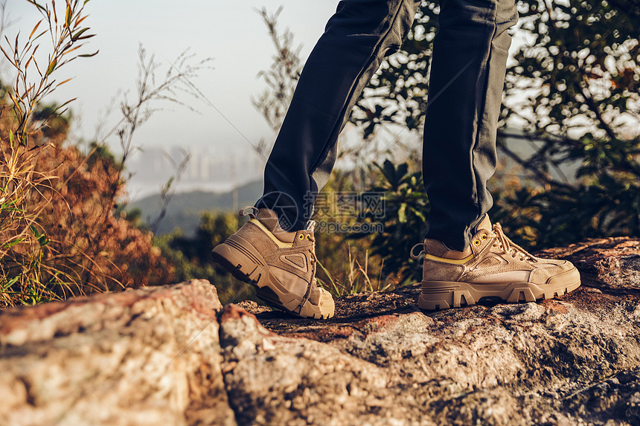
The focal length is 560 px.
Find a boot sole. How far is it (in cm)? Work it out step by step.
Location: (494, 291)
Edges: (418, 299), (579, 285)
Span in pixels = √((579 - 418)² + (299 - 285)²) = 162 px
Real span ≈ 30.2 cm
Depth = focal length × real span / span in pixels = 560 × 30.2 / 162 = 104.4 cm
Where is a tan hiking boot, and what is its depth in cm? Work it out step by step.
Location: (490, 272)
Edges: (423, 270), (579, 273)
Span in pixels = √((579 - 423)² + (273 - 270)²) = 156 px
Real span ≈ 29.3 cm
Depth = focal length × real span / span in pixels = 560 × 29.3 / 156 = 105.2 cm
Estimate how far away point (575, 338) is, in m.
0.898
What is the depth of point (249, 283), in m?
0.994
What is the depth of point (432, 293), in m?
1.036
